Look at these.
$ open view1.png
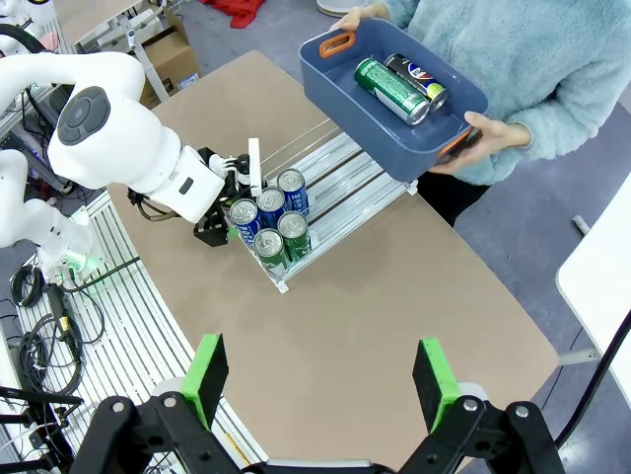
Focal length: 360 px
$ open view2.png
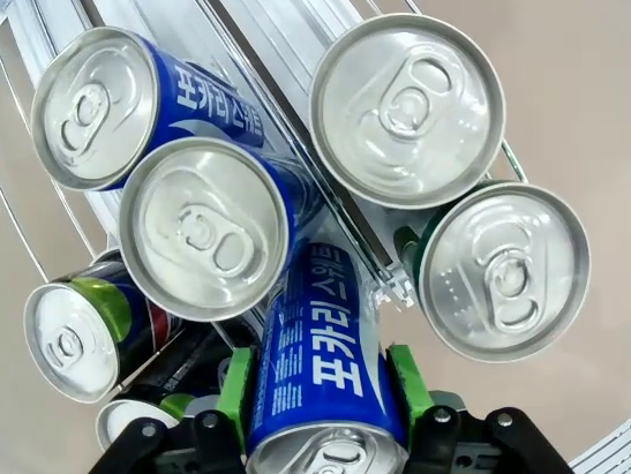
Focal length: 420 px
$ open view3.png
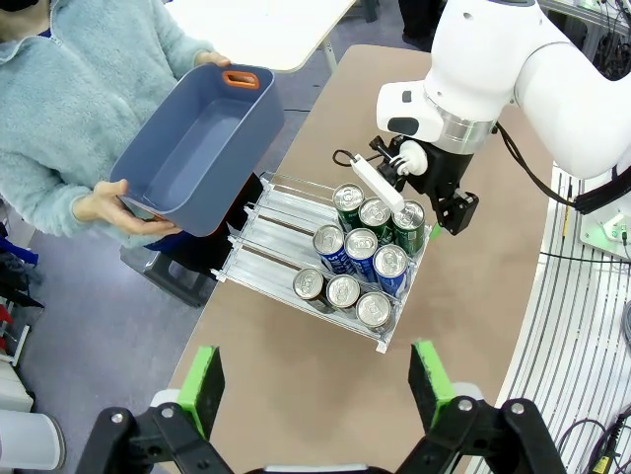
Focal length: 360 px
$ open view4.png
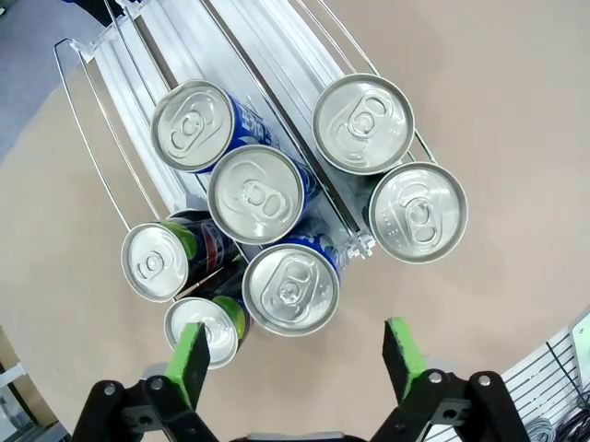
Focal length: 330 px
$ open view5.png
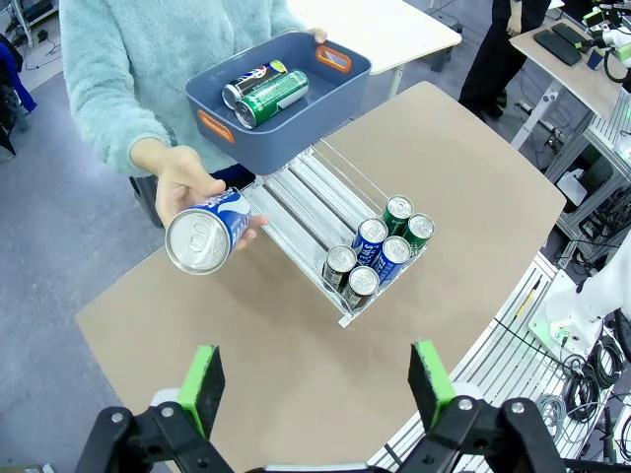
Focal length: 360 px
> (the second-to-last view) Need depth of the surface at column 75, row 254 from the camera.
35.2 centimetres.
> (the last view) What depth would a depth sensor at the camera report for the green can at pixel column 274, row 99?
55.3 centimetres.
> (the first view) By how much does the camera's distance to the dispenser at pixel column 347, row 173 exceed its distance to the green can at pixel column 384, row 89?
25.7 centimetres.
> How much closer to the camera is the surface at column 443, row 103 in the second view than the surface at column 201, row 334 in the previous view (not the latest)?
3.1 centimetres.
